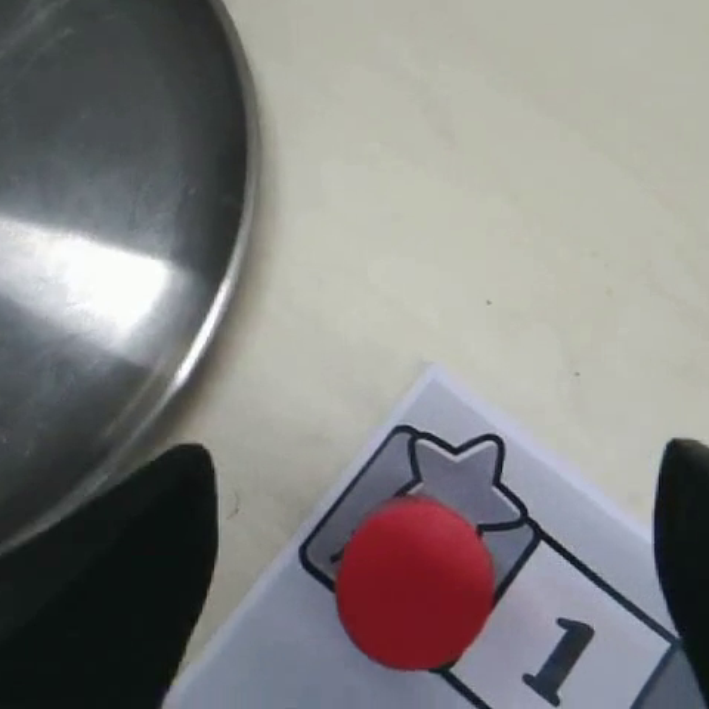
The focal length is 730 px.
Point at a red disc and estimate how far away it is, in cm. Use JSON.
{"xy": [415, 584], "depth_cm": 15.3}
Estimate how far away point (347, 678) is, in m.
0.202
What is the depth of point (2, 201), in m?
0.228
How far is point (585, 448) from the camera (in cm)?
21.9
